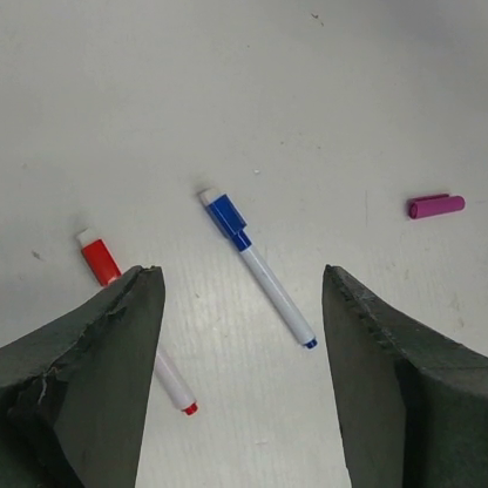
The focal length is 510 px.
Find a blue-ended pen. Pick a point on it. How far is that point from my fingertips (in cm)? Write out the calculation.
Where the fingertips would meet: pixel (241, 273), depth ≈ 14.9 cm
Blue-ended pen: pixel (230, 223), depth ≈ 29.2 cm
Ahead = object depth - fingertip depth = 29.2 - 14.9 = 14.3 cm
Right of the fingertips ≈ -0.8 cm
Down from the fingertips ≈ -1.1 cm
Straight-line distance = √(ahead² + right² + down²) = √(14.3² + (-0.8)² + (-1.1)²) = 14.4 cm
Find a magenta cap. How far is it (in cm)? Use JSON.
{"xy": [434, 205], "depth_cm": 34.0}
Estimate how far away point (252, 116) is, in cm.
31.9
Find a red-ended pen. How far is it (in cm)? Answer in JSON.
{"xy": [95, 253], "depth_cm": 26.5}
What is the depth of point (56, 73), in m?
0.286
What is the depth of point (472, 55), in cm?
38.4
